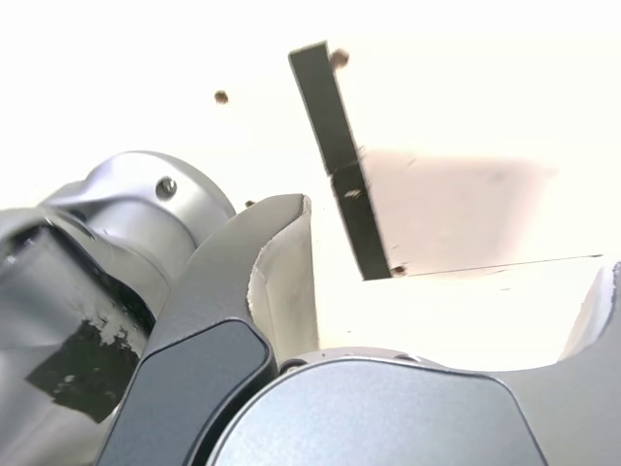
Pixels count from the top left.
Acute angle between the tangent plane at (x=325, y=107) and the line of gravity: 90°
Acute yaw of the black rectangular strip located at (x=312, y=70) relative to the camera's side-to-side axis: 71°
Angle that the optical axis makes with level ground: 52°
